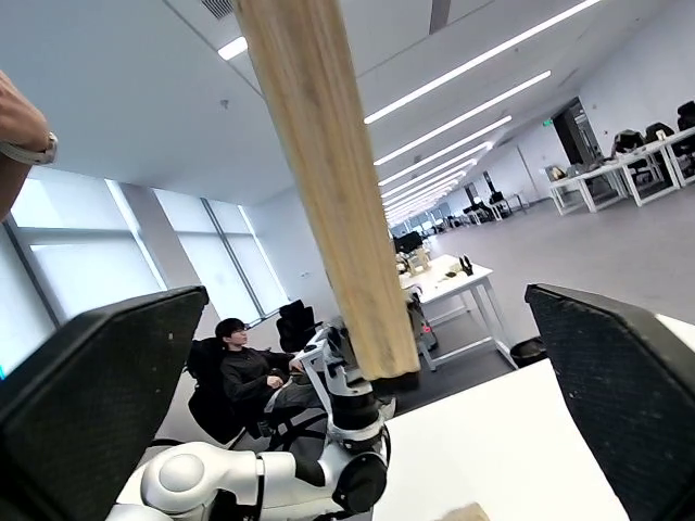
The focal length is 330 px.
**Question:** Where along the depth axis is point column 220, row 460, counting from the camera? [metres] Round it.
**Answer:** That's 0.35 m.

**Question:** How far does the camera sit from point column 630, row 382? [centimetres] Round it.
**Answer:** Maybe 6 cm.

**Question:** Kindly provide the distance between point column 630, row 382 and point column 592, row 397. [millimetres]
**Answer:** Somewhere around 13 mm.

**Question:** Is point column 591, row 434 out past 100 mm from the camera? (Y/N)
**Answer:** N.

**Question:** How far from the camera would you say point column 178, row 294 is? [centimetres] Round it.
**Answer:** It's about 8 cm away.

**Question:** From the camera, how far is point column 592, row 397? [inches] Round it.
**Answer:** I'd estimate 3 in.

